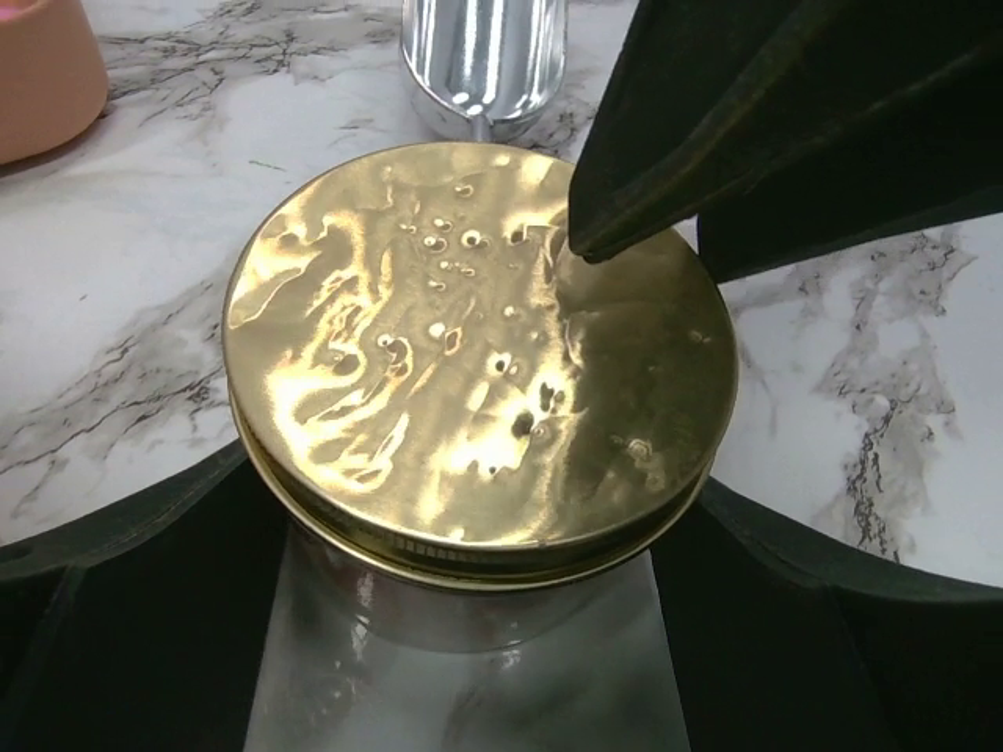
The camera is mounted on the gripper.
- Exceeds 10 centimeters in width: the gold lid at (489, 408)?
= No.
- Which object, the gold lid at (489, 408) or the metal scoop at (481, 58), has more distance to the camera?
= metal scoop
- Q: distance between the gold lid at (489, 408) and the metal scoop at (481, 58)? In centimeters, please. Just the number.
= 18.1
